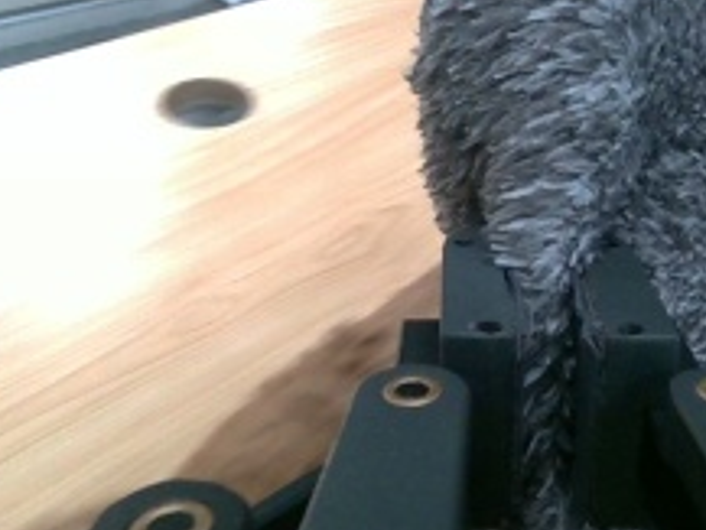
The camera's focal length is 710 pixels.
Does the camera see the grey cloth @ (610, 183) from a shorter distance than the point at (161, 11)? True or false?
true

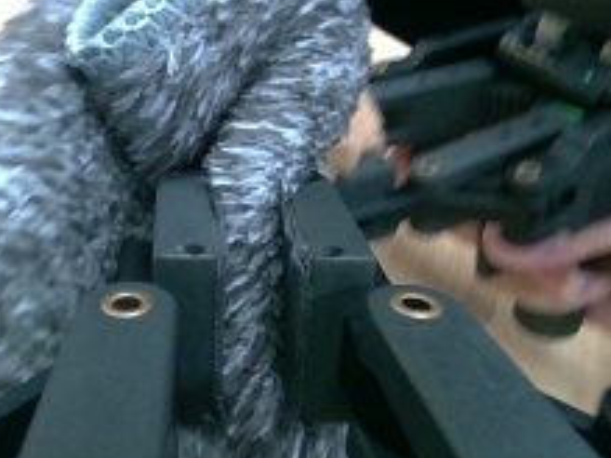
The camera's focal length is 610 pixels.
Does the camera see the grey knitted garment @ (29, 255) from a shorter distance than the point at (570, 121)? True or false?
true

